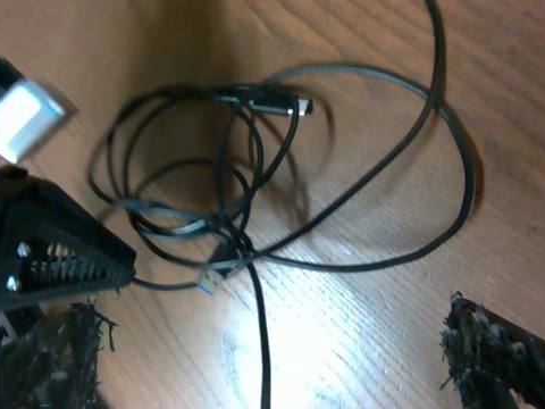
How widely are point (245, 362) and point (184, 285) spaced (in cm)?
8.2

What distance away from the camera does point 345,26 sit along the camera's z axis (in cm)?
25.0

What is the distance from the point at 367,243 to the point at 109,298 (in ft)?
0.852

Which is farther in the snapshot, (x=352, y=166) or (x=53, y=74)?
(x=53, y=74)

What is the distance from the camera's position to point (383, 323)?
9.45 inches

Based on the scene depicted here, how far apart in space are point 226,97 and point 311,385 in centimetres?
22.6

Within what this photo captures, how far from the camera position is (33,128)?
0.613 ft

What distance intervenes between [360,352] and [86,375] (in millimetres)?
197

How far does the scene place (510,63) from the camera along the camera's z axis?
8.17 inches

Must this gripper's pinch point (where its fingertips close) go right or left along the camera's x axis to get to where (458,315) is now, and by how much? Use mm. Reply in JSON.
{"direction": "right", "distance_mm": 49}

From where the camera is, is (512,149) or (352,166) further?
(352,166)

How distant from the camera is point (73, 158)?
0.383 meters

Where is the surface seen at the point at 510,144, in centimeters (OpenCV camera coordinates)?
(13.3, -3.3, 20.8)

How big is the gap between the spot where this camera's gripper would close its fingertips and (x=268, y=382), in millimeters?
209

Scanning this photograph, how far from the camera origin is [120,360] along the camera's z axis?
35.2 centimetres

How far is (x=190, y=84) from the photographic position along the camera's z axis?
31.0 cm

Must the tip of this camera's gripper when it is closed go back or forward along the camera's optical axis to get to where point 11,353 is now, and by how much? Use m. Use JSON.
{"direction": "back", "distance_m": 0.028}

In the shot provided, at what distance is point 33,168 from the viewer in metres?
0.414

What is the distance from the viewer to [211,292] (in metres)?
0.302

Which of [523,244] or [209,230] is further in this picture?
[209,230]

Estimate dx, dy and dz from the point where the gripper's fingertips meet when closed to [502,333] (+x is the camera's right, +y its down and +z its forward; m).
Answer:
(0.049, -0.008, -0.019)

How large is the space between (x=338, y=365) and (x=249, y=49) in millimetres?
241

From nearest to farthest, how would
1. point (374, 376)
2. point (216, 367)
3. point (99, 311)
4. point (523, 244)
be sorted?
point (523, 244) < point (374, 376) < point (216, 367) < point (99, 311)

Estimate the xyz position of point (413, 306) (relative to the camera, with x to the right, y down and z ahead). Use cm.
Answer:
(8.8, 6.3, 23.2)

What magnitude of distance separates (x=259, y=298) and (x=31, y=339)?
218mm

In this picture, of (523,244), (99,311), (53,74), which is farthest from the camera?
(53,74)

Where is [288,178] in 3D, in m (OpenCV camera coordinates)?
(0.012, -0.019, 0.270)
